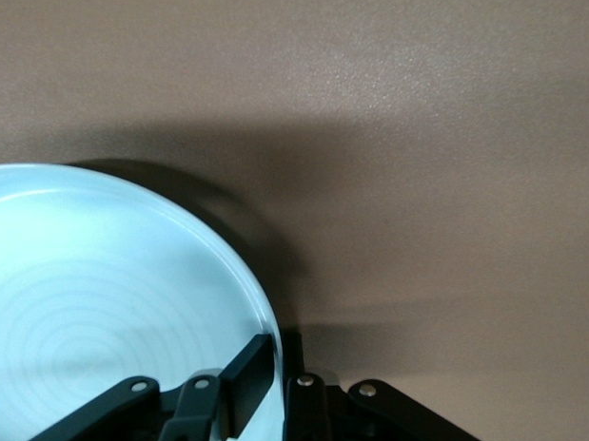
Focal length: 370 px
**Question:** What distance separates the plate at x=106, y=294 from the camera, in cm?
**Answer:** 15.6

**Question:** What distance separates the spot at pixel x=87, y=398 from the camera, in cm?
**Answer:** 16.8

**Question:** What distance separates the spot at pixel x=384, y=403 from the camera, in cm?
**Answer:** 10.4

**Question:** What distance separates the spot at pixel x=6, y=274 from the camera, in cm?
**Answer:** 15.4

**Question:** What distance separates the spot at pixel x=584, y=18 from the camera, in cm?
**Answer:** 12.6

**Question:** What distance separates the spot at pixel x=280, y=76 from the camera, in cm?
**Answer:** 13.4

